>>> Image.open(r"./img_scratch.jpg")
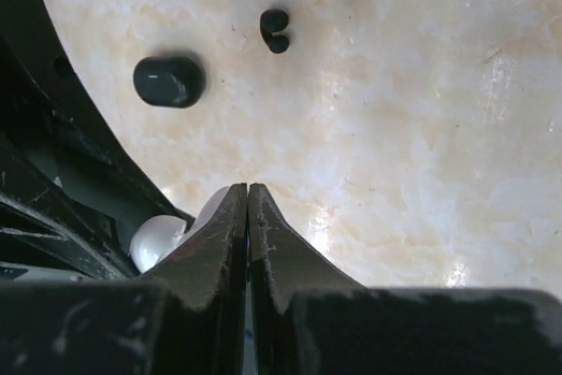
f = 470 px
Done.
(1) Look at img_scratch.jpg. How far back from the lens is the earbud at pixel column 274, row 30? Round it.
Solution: 0.28 m
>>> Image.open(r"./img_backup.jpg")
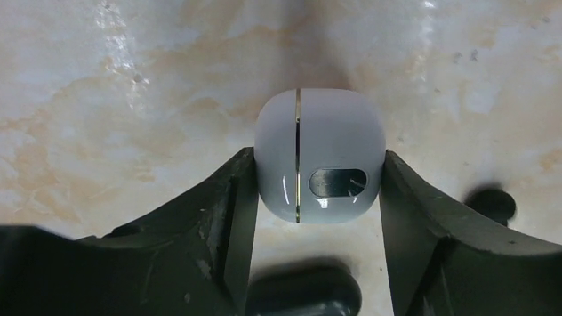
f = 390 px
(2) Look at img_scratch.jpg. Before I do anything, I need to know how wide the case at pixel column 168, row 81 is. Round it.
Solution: 0.04 m
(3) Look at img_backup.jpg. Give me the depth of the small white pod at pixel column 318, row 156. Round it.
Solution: 0.12 m
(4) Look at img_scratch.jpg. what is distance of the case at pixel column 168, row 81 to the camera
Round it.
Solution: 0.34 m
